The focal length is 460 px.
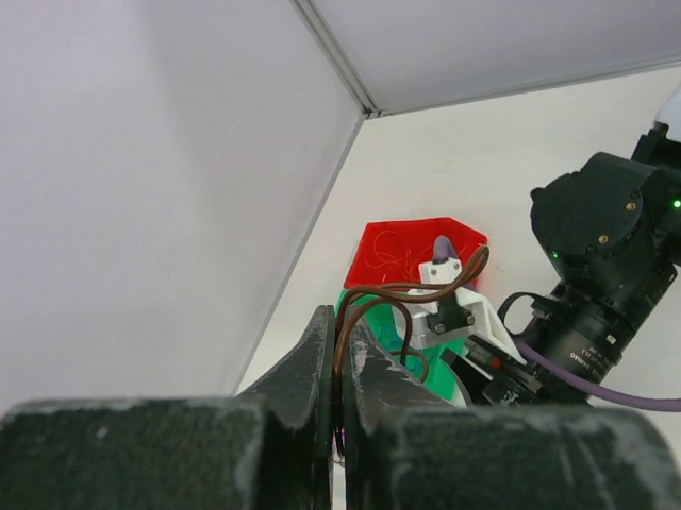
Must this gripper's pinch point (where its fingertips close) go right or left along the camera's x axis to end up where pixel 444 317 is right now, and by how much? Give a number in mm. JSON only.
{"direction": "right", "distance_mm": 59}

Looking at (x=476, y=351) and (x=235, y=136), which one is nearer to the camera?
(x=476, y=351)

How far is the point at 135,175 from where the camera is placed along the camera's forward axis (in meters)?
0.675

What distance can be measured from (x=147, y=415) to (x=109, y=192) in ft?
2.273

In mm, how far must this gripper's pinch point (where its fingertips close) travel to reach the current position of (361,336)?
36

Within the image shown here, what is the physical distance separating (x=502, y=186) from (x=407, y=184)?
18.3cm

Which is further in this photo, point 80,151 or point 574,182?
point 80,151

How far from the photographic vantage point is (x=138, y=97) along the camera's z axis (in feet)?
2.211

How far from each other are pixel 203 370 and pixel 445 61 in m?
0.743

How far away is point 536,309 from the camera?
310 millimetres

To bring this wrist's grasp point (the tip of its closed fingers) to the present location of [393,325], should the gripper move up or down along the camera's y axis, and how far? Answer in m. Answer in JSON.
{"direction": "down", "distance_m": 0.083}

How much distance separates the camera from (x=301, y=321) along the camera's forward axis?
2.628 ft

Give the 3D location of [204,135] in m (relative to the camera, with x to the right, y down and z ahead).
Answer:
(-0.224, -0.198, 0.763)

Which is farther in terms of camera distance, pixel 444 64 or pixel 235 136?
pixel 444 64

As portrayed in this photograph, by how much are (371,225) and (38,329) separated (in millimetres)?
476

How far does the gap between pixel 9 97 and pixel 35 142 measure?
0.057 m

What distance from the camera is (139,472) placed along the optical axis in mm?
31

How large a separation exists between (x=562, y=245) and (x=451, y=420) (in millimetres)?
242

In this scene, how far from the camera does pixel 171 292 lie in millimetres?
723

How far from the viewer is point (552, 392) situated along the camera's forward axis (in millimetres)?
267

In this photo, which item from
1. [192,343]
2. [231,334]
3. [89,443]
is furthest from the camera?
[231,334]

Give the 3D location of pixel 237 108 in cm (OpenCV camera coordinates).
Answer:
(-18.1, -25.8, 81.3)

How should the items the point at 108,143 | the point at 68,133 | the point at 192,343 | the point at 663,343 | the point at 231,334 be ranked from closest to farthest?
the point at 663,343
the point at 68,133
the point at 108,143
the point at 192,343
the point at 231,334

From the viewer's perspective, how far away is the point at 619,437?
0.032 meters

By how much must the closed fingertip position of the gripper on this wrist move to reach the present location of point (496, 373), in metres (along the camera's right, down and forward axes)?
(0.093, 0.052, 0.123)

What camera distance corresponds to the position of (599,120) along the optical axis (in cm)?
69.9

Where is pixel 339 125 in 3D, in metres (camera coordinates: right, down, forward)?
(-0.001, -0.290, 1.031)
